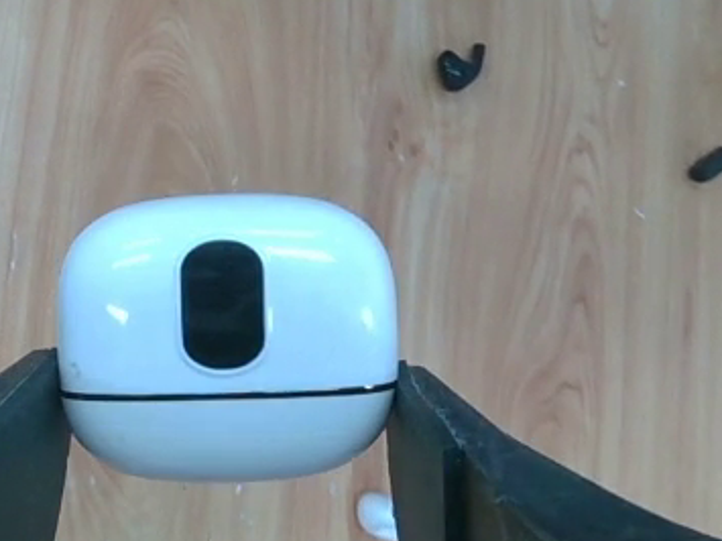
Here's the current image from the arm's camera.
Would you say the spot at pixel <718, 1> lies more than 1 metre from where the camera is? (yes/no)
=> no
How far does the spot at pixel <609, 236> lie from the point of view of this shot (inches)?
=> 17.0 inches
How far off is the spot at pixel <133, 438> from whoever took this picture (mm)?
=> 125 millimetres
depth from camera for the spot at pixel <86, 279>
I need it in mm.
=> 124 millimetres
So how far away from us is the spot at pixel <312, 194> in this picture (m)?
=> 0.357 metres
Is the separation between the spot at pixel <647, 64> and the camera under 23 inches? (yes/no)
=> yes
